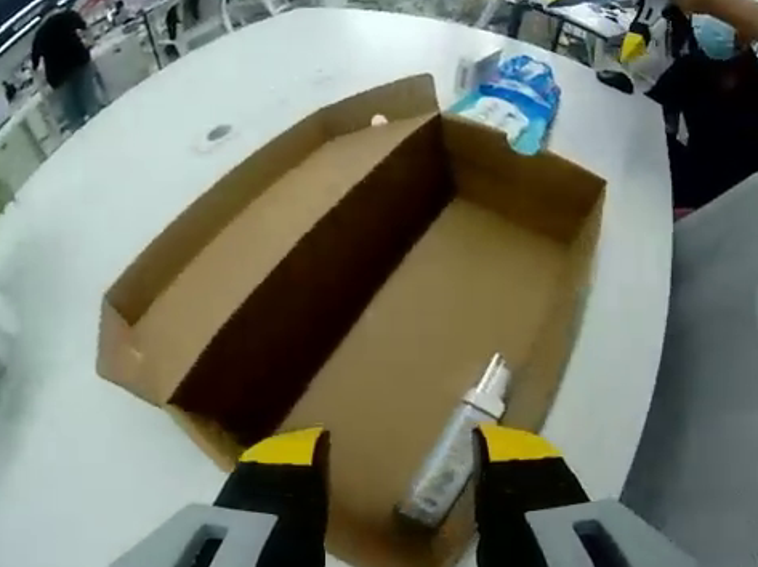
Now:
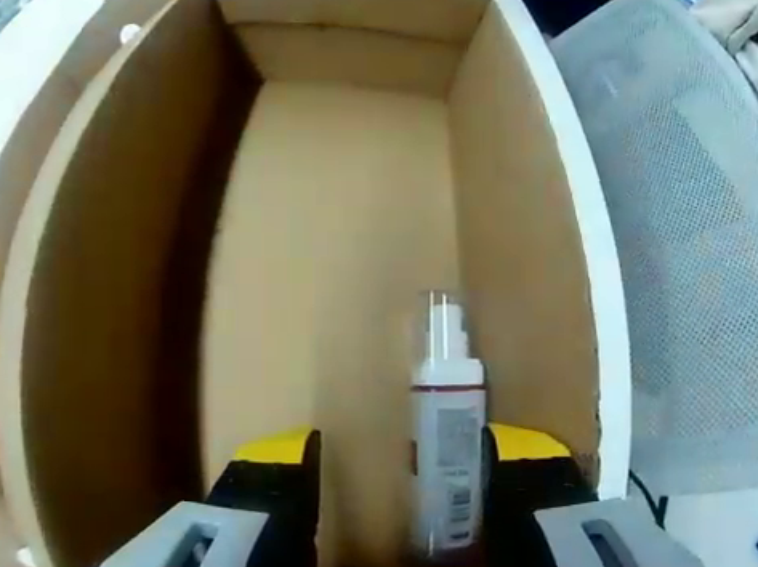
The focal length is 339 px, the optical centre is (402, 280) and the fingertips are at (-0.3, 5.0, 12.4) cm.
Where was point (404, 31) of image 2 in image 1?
[547, 193]
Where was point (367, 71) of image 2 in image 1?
[520, 212]
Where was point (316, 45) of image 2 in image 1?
[492, 184]
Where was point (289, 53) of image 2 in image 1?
[475, 182]
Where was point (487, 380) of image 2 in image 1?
[502, 418]
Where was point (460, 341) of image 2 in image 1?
[500, 389]
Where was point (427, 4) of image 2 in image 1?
[564, 179]
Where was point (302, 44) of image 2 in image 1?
[484, 180]
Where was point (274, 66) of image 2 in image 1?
[464, 186]
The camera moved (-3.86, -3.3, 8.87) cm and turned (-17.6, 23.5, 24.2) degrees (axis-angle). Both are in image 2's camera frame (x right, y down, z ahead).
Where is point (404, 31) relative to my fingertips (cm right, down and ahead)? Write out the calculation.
In image 1: (547, 193)
Lens distortion: too large to triangulate
Depth ≈ 15.3 cm
Right of the camera ≈ 0.1 cm
Down from the camera ≈ -14.0 cm
Offset = (right, down, depth) − fingertips = (0.1, -14.0, 15.3) − (-0.3, 5.0, 12.4) = (0.4, -19.0, 2.9) cm
If I closed now, would that point be between the fingertips? no
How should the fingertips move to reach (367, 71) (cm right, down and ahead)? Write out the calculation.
In image 1: (520, 212)
Lens distortion: too large to triangulate
Depth ≈ 18.2 cm
Right of the camera ≈ -2.2 cm
Down from the camera ≈ -13.1 cm
Offset = (right, down, depth) − fingertips = (-2.2, -13.1, 18.2) − (-0.3, 5.0, 12.4) = (-1.9, -18.1, 5.8) cm
If I closed now, would that point be between the fingertips? no
